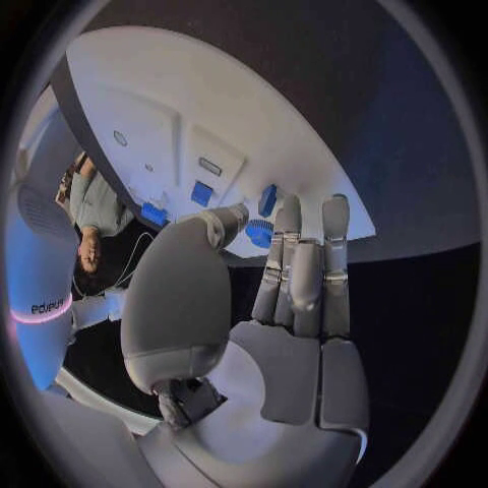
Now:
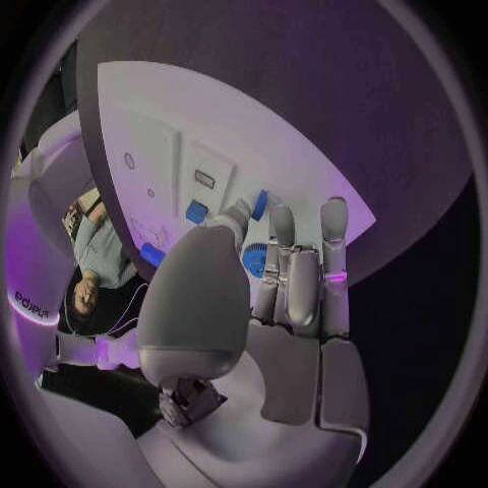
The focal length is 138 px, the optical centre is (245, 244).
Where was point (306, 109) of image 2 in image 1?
[337, 123]
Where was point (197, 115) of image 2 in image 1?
[200, 99]
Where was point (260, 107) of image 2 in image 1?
[282, 105]
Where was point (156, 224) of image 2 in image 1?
[156, 191]
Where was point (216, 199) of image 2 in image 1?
[222, 185]
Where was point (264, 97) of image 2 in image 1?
[290, 94]
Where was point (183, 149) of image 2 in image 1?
[184, 133]
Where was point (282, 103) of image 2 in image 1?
[310, 107]
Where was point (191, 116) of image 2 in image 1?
[192, 99]
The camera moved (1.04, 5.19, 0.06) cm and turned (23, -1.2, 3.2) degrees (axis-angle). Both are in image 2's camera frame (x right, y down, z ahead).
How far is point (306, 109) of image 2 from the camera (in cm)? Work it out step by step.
Match in image 1: (337, 123)
Lens distortion: too large to triangulate
Depth by eye ≈ 8.7 cm
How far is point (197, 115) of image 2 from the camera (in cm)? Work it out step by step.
Match in image 1: (200, 99)
Lens distortion: too large to triangulate
Depth by eye ≈ 10.5 cm
